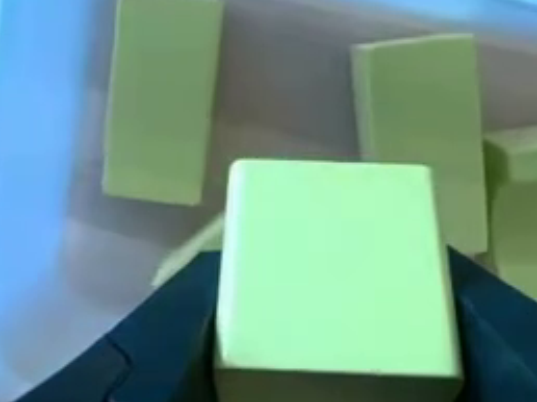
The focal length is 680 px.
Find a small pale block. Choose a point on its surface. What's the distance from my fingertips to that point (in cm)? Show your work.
Where the fingertips would meet: at (318, 277), depth ≈ 10.9 cm
Small pale block: at (415, 73), depth ≈ 18.5 cm
Forward = object depth - fingertip depth = 18.5 - 10.9 = 7.6 cm
Right of the fingertips ≈ 3.4 cm
Down from the fingertips ≈ -4.3 cm
Straight-line distance = √(forward² + right² + down²) = √(7.6² + 3.4² + (-4.3)²) = 9.4 cm
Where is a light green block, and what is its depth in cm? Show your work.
Location: (169, 23)
Edge pixels: (109, 90), (211, 102)
Apparent span = √((211 - 109)² + (102 - 90)²) = 103 px
Actual span ≈ 2.9 cm
Depth = focal length · actual span / apparent span = 680 · 2.9 / 103 = 19.1 cm
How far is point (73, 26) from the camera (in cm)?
20.8
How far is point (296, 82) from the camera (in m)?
0.214
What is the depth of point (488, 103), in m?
0.214
